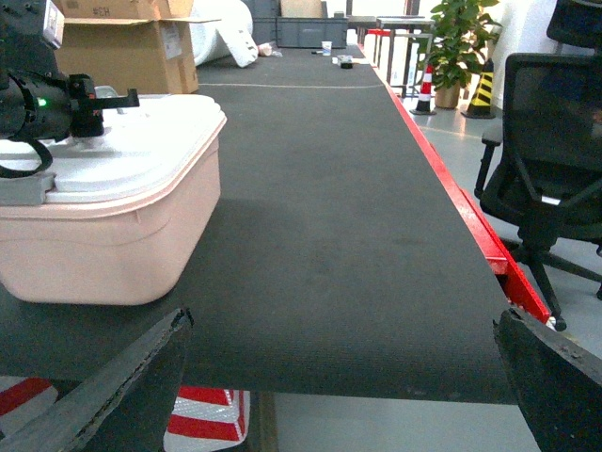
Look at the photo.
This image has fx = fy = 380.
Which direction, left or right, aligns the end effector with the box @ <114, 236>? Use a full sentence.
From the hand's current position, the box @ <114, 236> is to the left.
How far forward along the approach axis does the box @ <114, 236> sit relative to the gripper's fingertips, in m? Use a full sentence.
The remaining forward travel before the fingers are even with the box @ <114, 236> is 0.221m.
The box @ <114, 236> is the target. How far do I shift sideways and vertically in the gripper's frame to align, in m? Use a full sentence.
Aligning the claw with the box @ <114, 236> in the gripper's own frame takes 0.188m to the left and 0.106m down.
